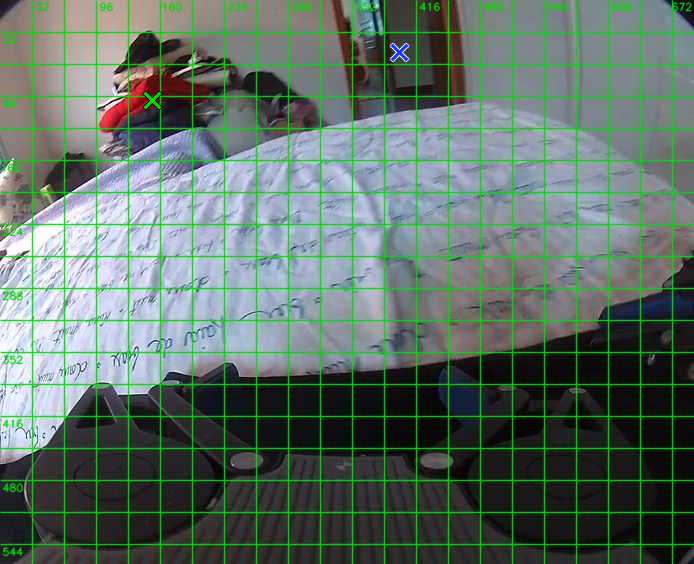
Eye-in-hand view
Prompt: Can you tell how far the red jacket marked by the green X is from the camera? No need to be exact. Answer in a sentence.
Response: The depth is 1301 mm.

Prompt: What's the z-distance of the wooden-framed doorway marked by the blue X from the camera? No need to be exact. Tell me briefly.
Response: Somewhere near 3172 mm.

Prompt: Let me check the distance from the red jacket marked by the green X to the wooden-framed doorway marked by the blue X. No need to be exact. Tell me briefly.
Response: Just about 3179 mm.

